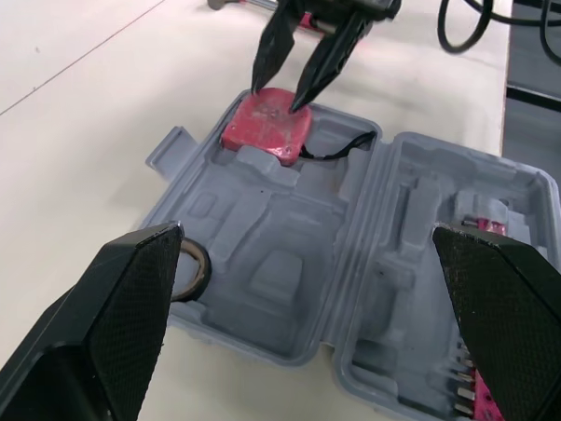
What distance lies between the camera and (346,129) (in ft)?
0.962

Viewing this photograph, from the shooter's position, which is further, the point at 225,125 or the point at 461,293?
the point at 225,125

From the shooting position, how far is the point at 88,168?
0.266 m

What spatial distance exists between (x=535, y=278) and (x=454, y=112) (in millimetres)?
310

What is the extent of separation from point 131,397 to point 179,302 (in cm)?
13.4

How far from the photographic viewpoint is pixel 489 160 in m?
0.270

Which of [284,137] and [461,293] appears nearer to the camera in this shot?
[461,293]

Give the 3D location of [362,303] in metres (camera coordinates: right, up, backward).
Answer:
(0.044, -0.050, -0.200)

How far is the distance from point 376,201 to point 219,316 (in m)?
0.123

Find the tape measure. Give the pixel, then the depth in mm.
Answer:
(267, 125), 276 mm

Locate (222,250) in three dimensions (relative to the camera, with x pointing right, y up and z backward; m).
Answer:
(-0.035, -0.024, -0.219)

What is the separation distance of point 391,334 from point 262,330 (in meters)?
0.071

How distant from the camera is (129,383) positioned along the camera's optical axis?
0.067 m

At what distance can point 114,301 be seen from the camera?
6.2cm

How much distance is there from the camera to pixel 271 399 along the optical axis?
0.181m

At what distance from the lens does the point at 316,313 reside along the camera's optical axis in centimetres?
19.9

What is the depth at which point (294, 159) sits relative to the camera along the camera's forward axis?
26.9cm

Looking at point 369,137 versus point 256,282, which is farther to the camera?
point 369,137
